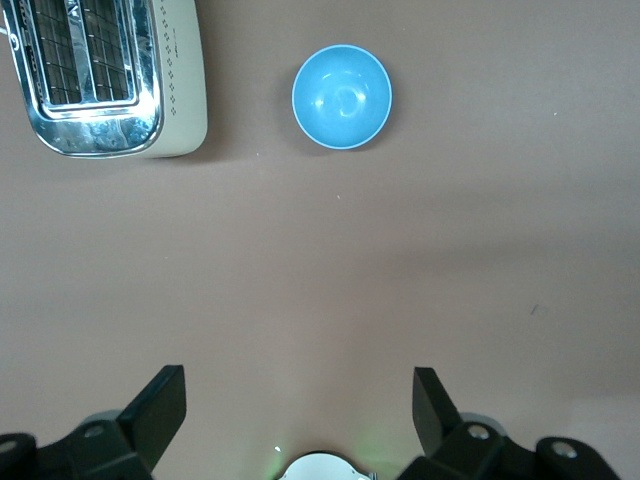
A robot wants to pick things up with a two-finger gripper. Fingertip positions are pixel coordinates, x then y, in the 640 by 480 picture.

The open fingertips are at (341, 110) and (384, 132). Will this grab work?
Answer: Yes

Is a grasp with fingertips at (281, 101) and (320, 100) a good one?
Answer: Yes

